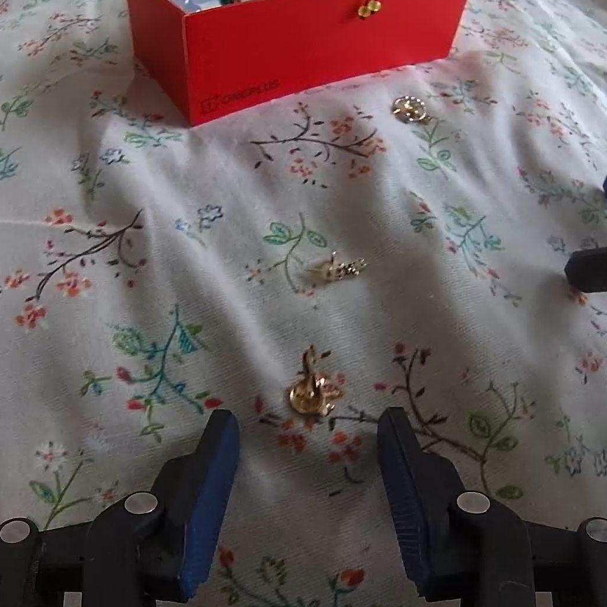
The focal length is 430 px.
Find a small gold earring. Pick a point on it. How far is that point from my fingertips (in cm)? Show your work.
Where the fingertips would meet: pixel (311, 413), depth ≈ 13.1 cm
Small gold earring: pixel (313, 393), depth ≈ 12.6 cm
Ahead = object depth - fingertip depth = 12.6 - 13.1 = -0.5 cm
Right of the fingertips ≈ 0.1 cm
Down from the fingertips ≈ -0.7 cm
Distance = sqrt(ahead^2 + right^2 + down^2) = sqrt((-0.5)^2 + 0.1^2 + (-0.7)^2) = 0.9 cm
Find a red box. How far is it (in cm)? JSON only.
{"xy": [222, 60], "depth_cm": 16.0}
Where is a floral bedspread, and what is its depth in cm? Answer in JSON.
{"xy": [69, 271], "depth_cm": 13.1}
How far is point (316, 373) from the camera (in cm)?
13.0
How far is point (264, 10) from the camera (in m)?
0.149
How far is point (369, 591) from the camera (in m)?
0.096
